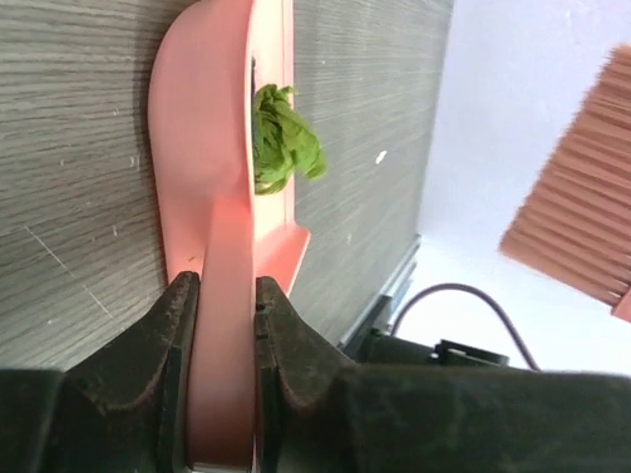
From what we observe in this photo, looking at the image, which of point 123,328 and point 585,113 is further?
point 585,113

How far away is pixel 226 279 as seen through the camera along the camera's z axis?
12.5 centimetres

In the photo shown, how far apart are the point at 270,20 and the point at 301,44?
0.163ft

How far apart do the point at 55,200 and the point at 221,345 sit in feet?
0.22

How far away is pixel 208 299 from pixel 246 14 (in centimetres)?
8.2

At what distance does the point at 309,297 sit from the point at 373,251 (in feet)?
0.56

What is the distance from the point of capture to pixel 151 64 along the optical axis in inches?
6.34

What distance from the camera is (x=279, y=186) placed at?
224 millimetres

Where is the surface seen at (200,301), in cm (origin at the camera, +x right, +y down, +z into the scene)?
(-2.6, 1.4, 11.7)

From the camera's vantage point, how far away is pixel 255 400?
3.60 inches

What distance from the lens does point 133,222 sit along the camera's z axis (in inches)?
6.60

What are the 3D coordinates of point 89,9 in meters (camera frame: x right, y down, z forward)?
(-0.059, -0.059, 0.132)

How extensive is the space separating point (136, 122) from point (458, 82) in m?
0.64

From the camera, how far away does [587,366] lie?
0.78 m

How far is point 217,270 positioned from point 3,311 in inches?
2.16

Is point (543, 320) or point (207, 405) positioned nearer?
point (207, 405)

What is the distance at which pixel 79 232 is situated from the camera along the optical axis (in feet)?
0.47

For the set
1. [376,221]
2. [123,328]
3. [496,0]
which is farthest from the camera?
[496,0]

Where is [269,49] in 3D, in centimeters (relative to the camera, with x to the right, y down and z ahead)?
(-2.0, -7.8, 22.4)

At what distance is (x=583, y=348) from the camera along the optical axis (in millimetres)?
777

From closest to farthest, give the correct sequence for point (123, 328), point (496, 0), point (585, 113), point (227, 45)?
point (227, 45)
point (123, 328)
point (585, 113)
point (496, 0)

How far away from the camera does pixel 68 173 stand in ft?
0.45

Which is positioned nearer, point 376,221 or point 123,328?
point 123,328
